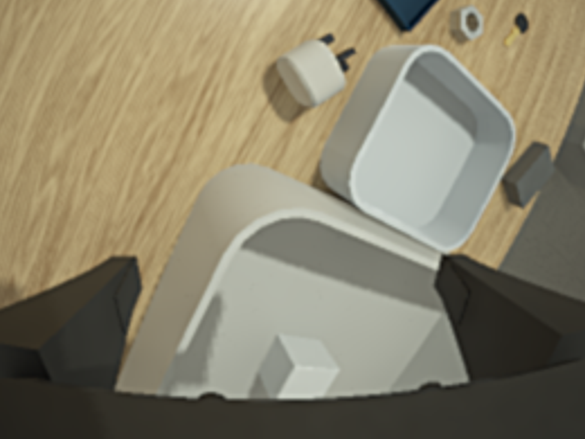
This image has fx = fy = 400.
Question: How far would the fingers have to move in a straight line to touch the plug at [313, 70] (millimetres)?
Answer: 143 millimetres from the fingertips.

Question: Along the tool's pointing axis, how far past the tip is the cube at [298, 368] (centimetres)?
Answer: 10.8 centimetres forward.

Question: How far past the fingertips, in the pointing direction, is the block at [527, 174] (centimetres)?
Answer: 20.9 centimetres or so.

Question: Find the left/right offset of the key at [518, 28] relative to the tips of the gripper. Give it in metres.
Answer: 0.231 metres to the right to line up with the key at [518, 28].

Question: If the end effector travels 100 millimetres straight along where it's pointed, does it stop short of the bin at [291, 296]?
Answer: yes

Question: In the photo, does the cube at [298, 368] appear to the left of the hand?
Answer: no

